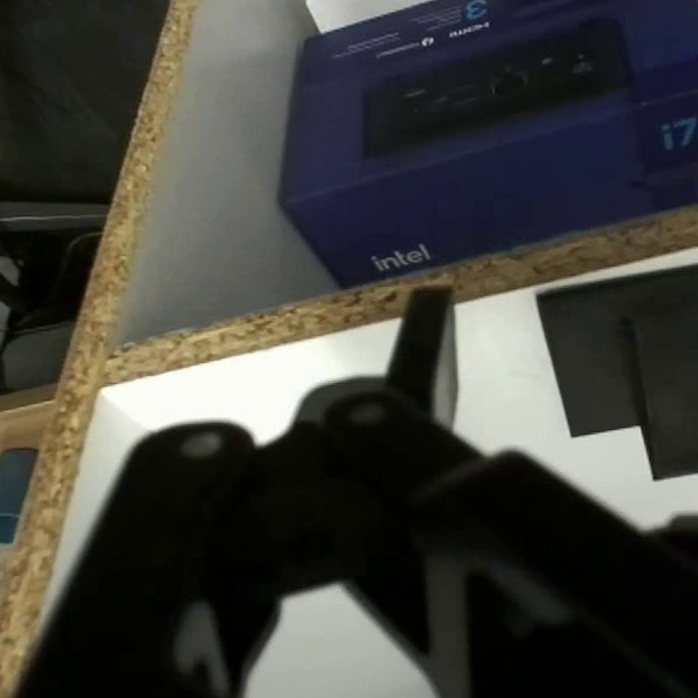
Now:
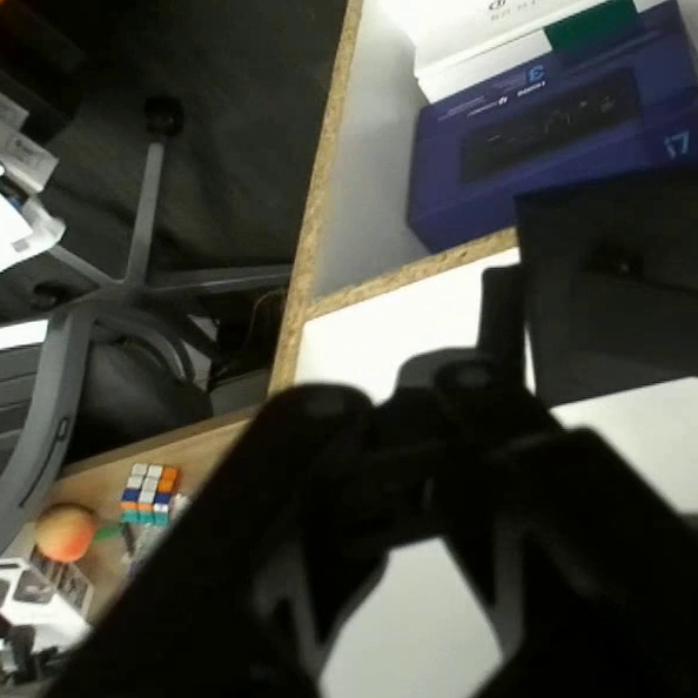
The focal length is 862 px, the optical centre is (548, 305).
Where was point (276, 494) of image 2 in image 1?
on the gripper
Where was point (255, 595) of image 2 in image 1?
on the gripper
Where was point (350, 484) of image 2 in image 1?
on the gripper
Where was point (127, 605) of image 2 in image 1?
on the gripper
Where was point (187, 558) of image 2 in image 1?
on the gripper
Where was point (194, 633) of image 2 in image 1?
on the gripper
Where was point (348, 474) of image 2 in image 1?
on the gripper
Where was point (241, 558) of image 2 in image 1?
on the gripper
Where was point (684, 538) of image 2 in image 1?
on the gripper
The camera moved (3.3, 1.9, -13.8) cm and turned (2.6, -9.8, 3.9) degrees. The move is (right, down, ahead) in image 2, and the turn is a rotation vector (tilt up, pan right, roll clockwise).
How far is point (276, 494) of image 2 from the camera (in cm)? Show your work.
Same point in image 1: it moves with the camera, so can't triangulate
Estimated depth ≈ 9.6 cm
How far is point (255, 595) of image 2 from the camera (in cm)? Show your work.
Same point in image 1: it moves with the camera, so can't triangulate
Estimated depth ≈ 8.4 cm
